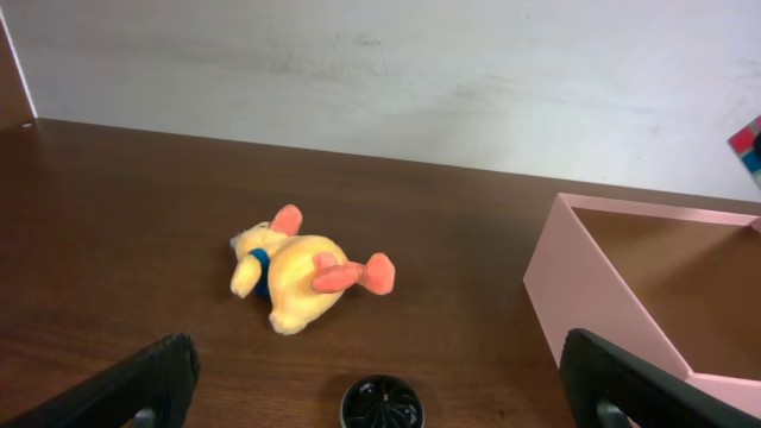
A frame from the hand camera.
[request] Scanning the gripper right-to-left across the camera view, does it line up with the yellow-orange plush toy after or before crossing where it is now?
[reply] after
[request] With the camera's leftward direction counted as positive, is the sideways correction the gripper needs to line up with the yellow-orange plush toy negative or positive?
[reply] positive
